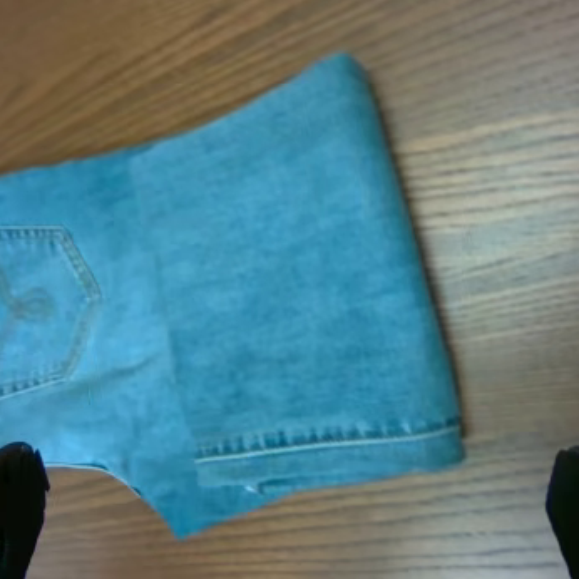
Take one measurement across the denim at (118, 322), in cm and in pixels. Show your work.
Actual span ≈ 26.6 cm
Endpoints: (73, 161), (177, 533)
Apparent span = √((177 - 73)² + (533 - 161)²) = 386 px
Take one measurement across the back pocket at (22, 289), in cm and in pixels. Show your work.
Actual span ≈ 12.1 cm
Endpoints: (21, 392), (23, 228)
Apparent span = √((23 - 21)² + (392 - 228)²) = 164 px
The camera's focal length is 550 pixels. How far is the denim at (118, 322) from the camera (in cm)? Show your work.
Distance = focal length · actual span / apparent span = 550 · 26.6 / 386 = 37.9 cm
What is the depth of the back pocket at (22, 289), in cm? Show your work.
Distance = focal length · actual span / apparent span = 550 · 12.1 / 164 = 40.6 cm
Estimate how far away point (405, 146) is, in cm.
30.7
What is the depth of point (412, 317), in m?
0.278
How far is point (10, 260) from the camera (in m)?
0.405
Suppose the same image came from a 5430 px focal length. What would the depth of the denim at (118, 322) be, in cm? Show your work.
Distance = focal length · actual span / apparent span = 5430 · 26.6 / 386 = 374.2 cm
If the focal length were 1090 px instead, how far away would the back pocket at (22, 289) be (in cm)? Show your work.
Distance = focal length · actual span / apparent span = 1090 · 12.1 / 164 = 80.4 cm
